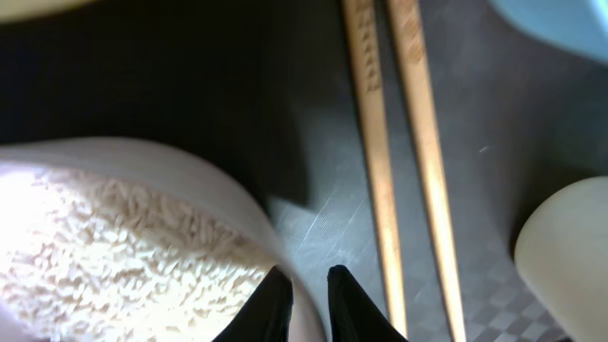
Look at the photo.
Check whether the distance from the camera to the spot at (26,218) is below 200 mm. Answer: yes
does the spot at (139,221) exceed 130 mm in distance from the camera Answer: no
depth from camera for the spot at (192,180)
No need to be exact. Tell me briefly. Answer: 95 mm.
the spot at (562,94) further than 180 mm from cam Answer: no
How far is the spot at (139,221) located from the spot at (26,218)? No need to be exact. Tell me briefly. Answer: That's roughly 32 mm.
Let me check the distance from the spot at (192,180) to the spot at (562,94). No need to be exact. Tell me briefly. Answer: 130 mm or so.
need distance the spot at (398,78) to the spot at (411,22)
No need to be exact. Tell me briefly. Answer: Approximately 16 mm.
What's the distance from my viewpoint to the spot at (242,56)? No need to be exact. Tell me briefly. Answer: 89 mm from the camera.
